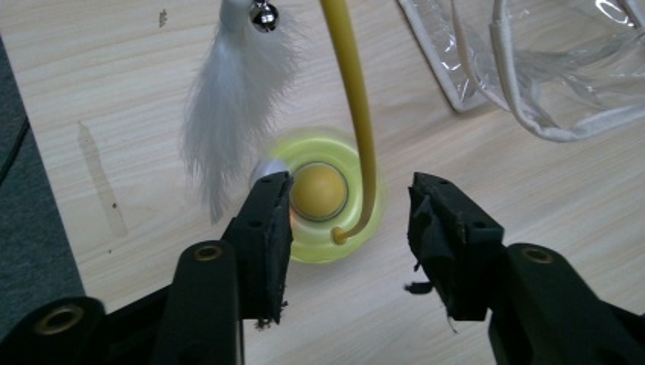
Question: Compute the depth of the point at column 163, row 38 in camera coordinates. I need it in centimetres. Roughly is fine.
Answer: 26

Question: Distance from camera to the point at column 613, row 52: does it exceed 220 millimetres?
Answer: Yes

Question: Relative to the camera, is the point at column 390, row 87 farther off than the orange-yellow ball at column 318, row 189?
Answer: Yes

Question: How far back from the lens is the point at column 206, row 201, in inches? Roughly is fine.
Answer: 10

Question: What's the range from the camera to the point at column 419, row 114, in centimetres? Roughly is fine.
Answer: 29

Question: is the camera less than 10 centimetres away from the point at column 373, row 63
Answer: No

